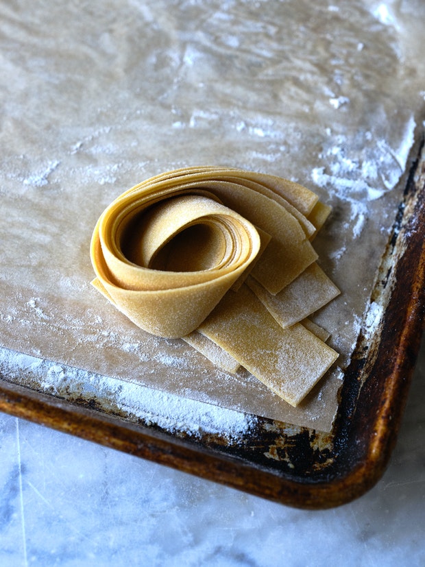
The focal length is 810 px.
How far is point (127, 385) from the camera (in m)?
0.386
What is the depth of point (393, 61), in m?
0.518
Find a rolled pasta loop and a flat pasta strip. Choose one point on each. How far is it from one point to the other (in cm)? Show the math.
Rolled pasta loop: pixel (212, 264), depth: about 40.0 cm
Flat pasta strip: pixel (269, 346), depth: about 39.1 cm
Gap in the image plane: about 4.8 cm
Depth gap = 40.0 - 39.1 = 0.9 cm
Distance = sqrt(gap in the image plane^2 + depth gap^2) = sqrt(4.8^2 + 0.9^2) = 4.9 cm
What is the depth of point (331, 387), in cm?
38.9
